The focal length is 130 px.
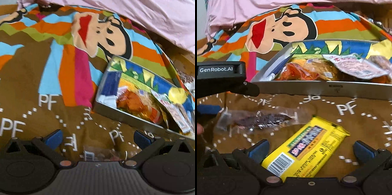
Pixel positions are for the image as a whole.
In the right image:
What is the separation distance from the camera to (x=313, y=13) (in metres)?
0.54

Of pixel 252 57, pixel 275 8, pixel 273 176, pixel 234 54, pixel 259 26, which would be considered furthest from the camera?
pixel 275 8

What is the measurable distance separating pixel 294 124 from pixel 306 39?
40.8 centimetres

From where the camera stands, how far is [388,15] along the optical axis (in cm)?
52.6

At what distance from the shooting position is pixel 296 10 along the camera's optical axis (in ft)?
1.85

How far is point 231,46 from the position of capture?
49.7 centimetres

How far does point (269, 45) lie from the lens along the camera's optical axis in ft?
1.47

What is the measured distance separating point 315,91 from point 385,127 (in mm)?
135

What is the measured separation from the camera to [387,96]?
0.598 ft

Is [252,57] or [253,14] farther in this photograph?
[253,14]

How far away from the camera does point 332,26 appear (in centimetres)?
48.9

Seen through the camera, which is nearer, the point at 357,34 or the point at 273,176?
the point at 273,176

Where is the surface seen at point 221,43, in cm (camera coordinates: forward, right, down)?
(61.0, -41.4, -30.7)

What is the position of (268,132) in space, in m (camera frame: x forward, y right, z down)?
(0.166, -0.035, 0.045)

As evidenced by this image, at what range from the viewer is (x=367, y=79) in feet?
0.61

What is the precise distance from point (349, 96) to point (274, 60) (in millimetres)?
241

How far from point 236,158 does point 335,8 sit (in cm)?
75.1
